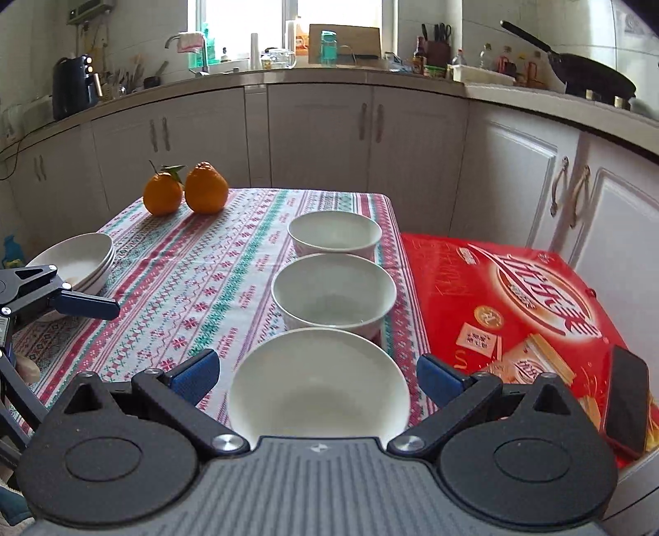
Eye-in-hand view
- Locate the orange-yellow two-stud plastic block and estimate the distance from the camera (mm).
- This photo doesn't show any orange-yellow two-stud plastic block.
- Point [363, 229] to point [401, 303], how far?
- ~111 mm
- Is a red box in the frame?
- yep
- Between point [523, 167] and point [234, 167], which is at greater depth?
- point [234, 167]
